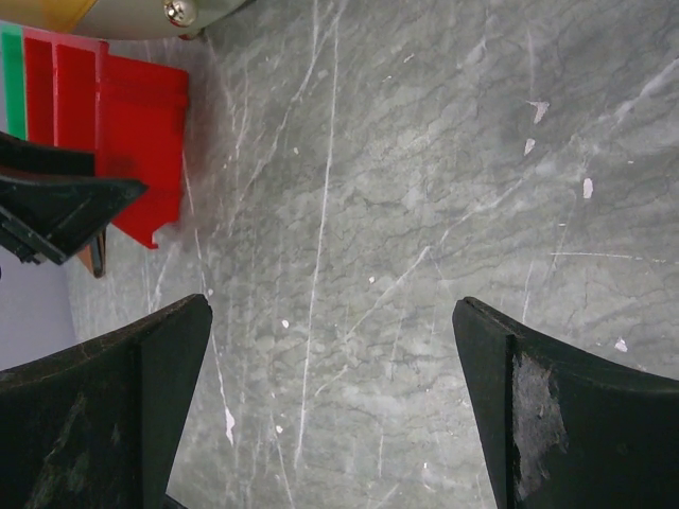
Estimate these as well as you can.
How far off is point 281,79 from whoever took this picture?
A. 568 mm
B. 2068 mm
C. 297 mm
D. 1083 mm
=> C. 297 mm
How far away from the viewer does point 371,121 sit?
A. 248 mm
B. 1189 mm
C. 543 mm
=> A. 248 mm
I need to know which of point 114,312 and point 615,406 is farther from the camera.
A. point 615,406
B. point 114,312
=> B. point 114,312
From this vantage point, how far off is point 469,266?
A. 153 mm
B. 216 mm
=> B. 216 mm
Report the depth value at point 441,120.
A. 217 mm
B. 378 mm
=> A. 217 mm
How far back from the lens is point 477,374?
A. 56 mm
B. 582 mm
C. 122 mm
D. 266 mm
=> C. 122 mm
